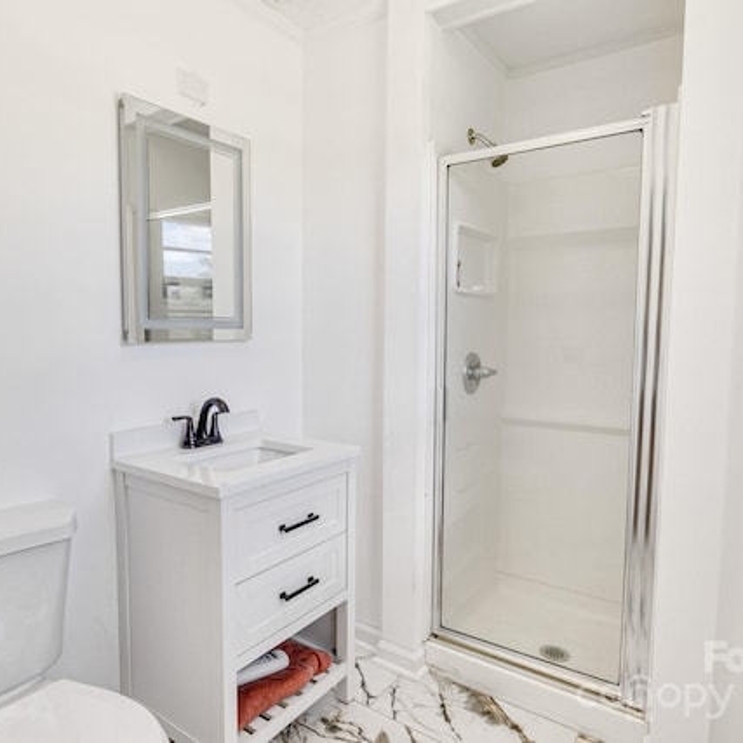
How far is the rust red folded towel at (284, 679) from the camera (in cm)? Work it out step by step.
Edges: (237, 727), (330, 654)
Actual size: about 35.9 cm
Size in pixels = sqrt((330 - 237)^2 + (727 - 654)^2) = 118 px
Focal length: about 550 px
Distance = focal length * actual size / size in pixels = 550 * 35.9 / 118 = 167.3 cm
